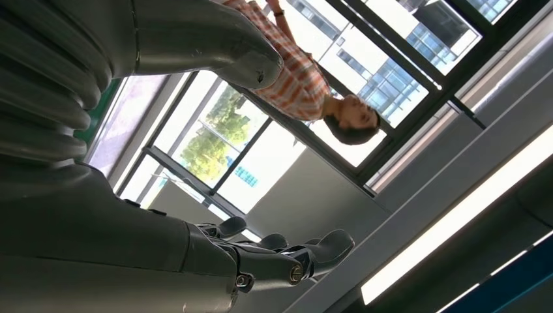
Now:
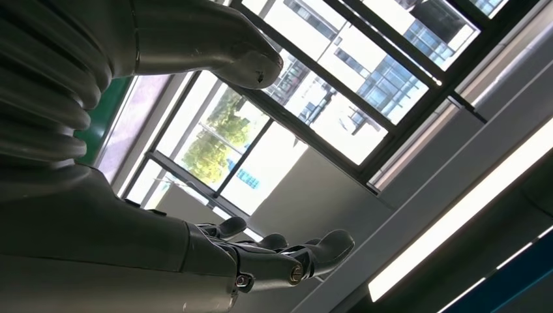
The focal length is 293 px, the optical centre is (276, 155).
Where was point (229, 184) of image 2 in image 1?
[226, 182]
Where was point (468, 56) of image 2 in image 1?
[469, 61]
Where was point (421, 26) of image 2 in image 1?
[425, 29]
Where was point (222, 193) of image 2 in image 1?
[219, 191]
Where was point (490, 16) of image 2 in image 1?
[492, 22]
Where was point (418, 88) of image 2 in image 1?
[419, 91]
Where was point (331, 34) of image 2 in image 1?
[334, 35]
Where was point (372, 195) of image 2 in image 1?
[368, 198]
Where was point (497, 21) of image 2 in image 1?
[499, 27]
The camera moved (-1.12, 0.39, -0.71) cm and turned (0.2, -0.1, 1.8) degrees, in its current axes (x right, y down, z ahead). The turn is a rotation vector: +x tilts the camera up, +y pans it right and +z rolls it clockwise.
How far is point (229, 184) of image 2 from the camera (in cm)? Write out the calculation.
In image 1: (226, 182)
Lens distortion: small
Corrected for the turn = (226, 182) rotated by (-0.2, 0.1, -1.8) degrees = (227, 185)
Disparity in x = 227 - 229 = -2 px, too small to triangulate
Depth ≈ 281.9 cm
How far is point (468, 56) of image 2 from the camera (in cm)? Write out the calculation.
In image 1: (469, 61)
Lens distortion: small
Corrected for the turn = (469, 61) rotated by (-0.2, 0.1, -1.8) degrees = (466, 56)
Disparity in x = 466 - 468 = -2 px, too small to triangulate
Depth ≈ 211.7 cm
